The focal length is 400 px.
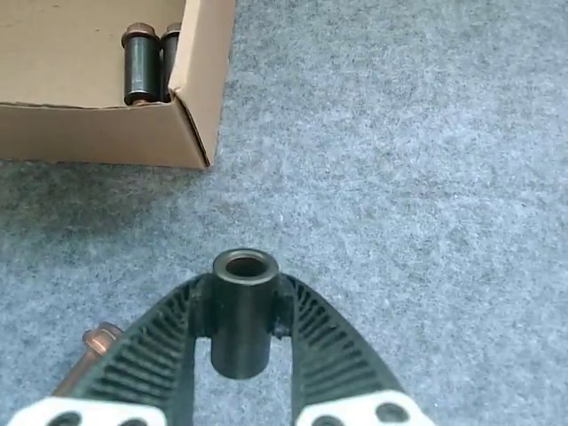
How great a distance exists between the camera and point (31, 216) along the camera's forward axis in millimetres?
202

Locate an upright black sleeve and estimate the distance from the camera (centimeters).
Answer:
(242,323), 11.2 centimeters

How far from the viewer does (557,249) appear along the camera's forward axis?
188mm

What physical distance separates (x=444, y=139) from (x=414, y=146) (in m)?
0.016

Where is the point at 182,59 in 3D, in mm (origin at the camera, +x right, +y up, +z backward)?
(-35, 54, -148)

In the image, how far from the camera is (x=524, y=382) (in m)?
0.169

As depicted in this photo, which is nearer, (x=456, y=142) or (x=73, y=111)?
(x=73, y=111)

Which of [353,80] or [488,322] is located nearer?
[488,322]

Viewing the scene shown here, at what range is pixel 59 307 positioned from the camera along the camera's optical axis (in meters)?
0.185

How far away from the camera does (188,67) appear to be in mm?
148

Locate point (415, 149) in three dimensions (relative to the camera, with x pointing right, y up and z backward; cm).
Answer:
(7.1, 2.9, -20.6)

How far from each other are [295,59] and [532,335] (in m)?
0.178

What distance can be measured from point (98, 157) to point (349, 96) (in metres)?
0.132

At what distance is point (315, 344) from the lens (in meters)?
0.094

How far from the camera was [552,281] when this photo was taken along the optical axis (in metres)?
0.183

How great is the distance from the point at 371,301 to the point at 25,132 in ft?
0.548

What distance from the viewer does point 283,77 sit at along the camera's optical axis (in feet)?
0.726

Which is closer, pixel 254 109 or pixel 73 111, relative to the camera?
pixel 73 111
